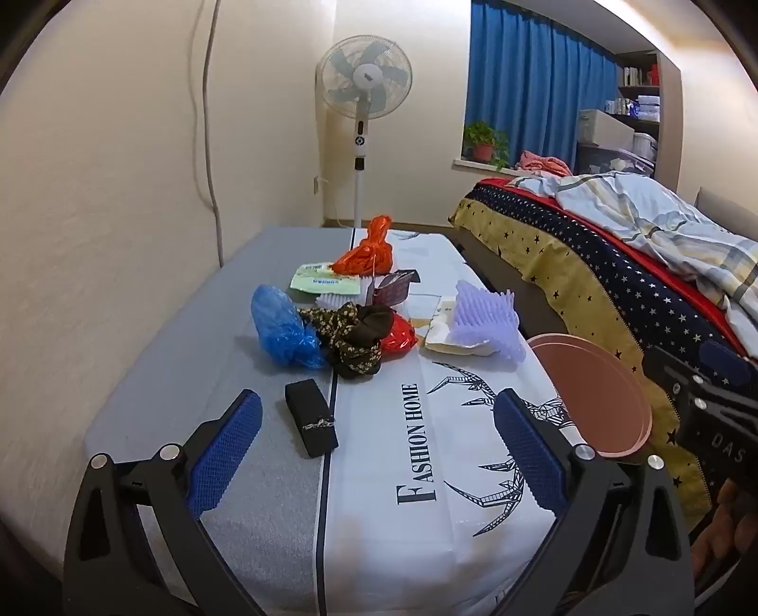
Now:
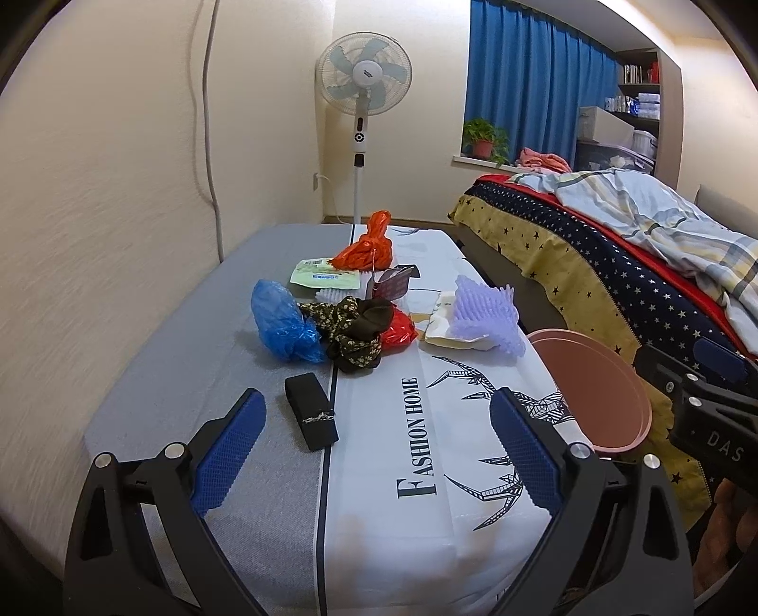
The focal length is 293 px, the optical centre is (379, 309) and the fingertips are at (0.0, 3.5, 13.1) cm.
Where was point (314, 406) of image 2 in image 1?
[314, 412]
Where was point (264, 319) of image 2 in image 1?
[265, 325]
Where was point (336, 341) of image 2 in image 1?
[336, 347]
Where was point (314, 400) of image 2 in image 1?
[314, 406]
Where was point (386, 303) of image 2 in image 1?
[386, 309]
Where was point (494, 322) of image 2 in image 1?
[495, 328]
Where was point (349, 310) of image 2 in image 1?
[349, 316]
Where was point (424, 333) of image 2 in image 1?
[424, 339]
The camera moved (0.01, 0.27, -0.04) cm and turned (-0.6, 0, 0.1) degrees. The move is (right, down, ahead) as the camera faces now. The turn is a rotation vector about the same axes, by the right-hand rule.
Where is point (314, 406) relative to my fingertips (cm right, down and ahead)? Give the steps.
In image 1: (314, 412)
Lens distortion: small
Without the rotation = (314, 412) rotated by (0.6, 0, -0.1) degrees = (314, 409)
Disparity in y = 409 − 406 = 3 px, too small to triangulate
Depth by eye ≈ 21.9 cm
Right of the camera ≈ -5.2 cm
Down from the camera ≈ 7.6 cm
Offset = (right, down, depth) − fingertips = (-5.2, 7.6, 21.9) − (0.0, 3.5, 13.1) = (-5.2, 4.1, 8.8) cm
Would the fingertips close on that exact spot? no
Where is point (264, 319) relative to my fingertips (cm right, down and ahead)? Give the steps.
In image 1: (265, 325)
Lens distortion: small
Without the rotation = (265, 325) rotated by (0.6, 0, -0.1) degrees = (265, 322)
Disparity in y = 322 − 319 = 3 px, too small to triangulate
Depth by eye ≈ 27.6 cm
Right of the camera ≈ -11.5 cm
Down from the camera ≈ 1.0 cm
Offset = (right, down, depth) − fingertips = (-11.5, 1.0, 27.6) − (0.0, 3.5, 13.1) = (-11.5, -2.5, 14.5) cm
Would the fingertips close on that exact spot? no
